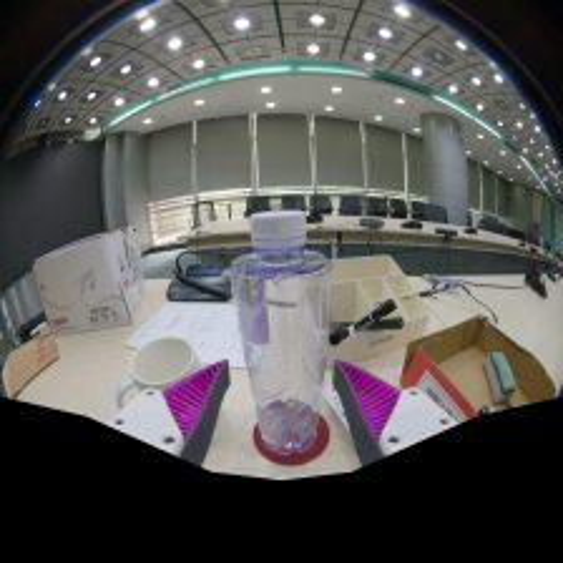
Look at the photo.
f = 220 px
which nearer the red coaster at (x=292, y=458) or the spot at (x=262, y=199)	the red coaster at (x=292, y=458)
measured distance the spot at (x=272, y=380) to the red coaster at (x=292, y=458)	0.130 m
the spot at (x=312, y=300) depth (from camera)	0.122 m
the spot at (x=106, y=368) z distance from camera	0.279 m
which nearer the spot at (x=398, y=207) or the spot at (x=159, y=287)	the spot at (x=159, y=287)
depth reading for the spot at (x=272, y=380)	0.139 m
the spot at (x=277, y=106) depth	3.513 m
